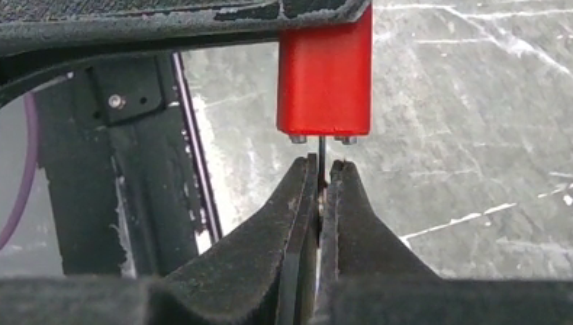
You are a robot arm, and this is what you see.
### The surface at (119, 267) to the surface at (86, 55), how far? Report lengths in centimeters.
36.8

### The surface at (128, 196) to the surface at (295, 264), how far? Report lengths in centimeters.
44.5

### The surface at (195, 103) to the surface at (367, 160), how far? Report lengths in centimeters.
14.7

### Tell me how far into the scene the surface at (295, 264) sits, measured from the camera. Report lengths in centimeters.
8.6

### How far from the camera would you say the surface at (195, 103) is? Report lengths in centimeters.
51.7

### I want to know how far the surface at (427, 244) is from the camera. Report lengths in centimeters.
46.4

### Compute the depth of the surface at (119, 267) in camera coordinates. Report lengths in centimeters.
50.4

